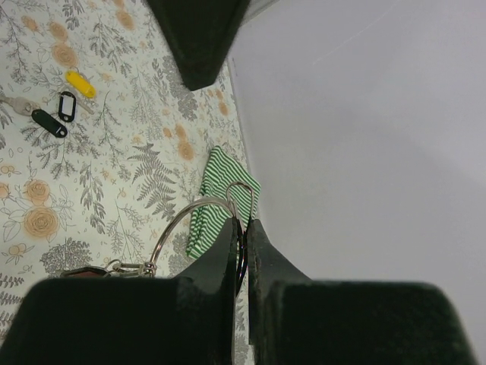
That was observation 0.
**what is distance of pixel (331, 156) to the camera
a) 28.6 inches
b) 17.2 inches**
a)

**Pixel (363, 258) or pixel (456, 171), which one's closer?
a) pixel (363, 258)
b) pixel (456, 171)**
b)

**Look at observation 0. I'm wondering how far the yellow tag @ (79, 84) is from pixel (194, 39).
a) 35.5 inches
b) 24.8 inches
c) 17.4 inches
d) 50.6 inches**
c)

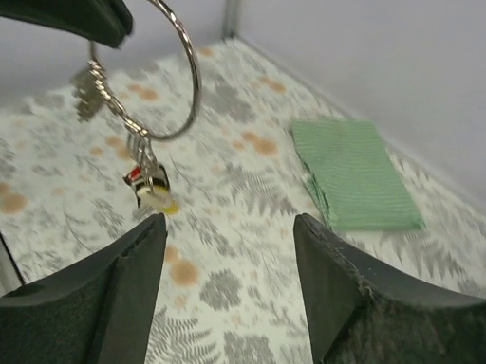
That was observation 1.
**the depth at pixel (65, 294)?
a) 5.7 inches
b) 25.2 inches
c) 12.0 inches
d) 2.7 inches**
d)

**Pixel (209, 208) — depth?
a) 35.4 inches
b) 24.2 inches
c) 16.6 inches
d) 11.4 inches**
b)

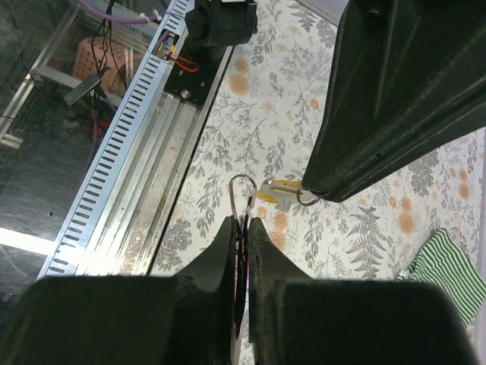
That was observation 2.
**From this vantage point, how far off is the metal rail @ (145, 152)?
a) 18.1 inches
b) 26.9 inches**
a)

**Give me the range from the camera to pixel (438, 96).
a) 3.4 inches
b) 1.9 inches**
a)

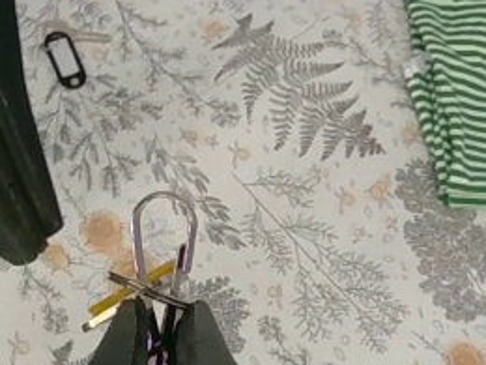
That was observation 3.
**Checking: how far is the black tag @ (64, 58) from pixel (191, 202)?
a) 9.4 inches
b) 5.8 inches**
b)

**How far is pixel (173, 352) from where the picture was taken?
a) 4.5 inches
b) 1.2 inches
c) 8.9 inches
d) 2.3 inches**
a)

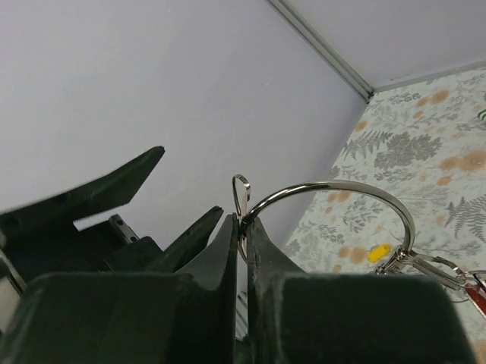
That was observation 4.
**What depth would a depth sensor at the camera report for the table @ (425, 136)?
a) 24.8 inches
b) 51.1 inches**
a)

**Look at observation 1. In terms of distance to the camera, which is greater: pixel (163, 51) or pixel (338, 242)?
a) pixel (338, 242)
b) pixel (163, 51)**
b)

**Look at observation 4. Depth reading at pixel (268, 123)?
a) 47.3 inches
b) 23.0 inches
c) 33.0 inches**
c)

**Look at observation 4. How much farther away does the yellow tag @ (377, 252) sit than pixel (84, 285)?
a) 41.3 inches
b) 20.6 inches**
b)

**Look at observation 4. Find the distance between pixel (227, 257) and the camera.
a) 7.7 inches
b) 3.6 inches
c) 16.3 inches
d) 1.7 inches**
b)

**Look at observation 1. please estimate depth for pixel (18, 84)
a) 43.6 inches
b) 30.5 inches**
b)

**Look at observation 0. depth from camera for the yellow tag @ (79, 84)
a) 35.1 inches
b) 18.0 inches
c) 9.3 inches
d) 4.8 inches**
b)

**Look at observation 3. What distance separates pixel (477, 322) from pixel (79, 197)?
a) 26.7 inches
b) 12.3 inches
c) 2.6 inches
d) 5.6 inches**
b)

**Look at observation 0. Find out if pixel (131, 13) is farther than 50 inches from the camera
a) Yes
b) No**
b)

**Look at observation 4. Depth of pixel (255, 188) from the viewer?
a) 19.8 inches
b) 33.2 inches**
b)

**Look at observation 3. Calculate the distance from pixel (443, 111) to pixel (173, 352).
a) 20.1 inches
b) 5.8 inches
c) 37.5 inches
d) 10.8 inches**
a)

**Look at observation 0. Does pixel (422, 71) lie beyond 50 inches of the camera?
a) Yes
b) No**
b)

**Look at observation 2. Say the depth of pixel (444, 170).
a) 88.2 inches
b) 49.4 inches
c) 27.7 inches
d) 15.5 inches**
c)

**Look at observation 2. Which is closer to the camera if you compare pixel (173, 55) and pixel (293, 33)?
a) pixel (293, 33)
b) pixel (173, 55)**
b)

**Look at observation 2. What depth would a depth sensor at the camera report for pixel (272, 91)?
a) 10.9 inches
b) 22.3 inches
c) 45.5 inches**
b)

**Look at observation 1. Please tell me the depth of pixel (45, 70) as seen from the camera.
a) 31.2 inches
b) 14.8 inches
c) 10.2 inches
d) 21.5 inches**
a)

